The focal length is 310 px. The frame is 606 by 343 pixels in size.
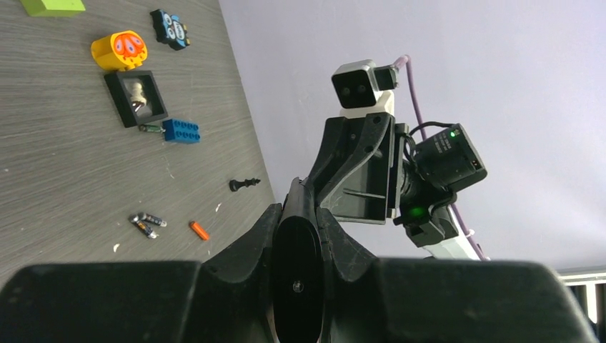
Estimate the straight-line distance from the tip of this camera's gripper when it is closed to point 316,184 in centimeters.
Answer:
10.6

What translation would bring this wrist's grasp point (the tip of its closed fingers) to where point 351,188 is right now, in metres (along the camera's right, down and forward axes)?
(0.044, -0.005, 0.107)

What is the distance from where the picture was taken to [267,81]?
2.642ft

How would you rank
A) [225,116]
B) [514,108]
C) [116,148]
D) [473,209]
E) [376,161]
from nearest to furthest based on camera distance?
1. [376,161]
2. [116,148]
3. [225,116]
4. [514,108]
5. [473,209]

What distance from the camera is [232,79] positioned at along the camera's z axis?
75.0 centimetres

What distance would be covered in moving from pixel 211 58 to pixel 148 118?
0.303m

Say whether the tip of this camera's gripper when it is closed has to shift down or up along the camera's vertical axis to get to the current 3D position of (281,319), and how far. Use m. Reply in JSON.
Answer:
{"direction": "down", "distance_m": 0.025}

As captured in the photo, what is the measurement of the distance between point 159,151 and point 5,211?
0.208 m

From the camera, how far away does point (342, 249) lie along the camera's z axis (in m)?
0.088

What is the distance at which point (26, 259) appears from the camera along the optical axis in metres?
0.266

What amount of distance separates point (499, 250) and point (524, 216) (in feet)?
0.364

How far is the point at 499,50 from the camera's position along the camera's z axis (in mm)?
697

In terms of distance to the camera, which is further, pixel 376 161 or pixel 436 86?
pixel 436 86

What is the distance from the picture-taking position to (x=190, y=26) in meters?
0.607

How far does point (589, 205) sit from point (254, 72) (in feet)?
2.949

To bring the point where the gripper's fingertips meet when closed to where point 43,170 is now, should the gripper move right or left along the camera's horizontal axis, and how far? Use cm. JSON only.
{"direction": "left", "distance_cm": 24.7}

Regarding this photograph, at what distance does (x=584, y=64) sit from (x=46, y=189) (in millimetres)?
981

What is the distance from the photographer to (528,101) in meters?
0.713

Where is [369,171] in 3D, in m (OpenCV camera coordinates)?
(0.060, -0.001, 0.276)

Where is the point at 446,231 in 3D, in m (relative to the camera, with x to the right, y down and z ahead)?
(0.180, 0.074, 0.386)

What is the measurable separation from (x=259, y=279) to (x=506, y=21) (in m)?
0.848

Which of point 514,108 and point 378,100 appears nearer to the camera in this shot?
point 378,100

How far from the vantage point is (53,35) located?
0.330 meters

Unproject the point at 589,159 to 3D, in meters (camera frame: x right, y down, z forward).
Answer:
(0.676, -0.030, 0.722)

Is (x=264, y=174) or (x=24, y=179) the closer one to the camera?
(x=24, y=179)

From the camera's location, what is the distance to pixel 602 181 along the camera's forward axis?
728mm

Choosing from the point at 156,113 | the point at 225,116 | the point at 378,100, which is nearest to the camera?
the point at 378,100
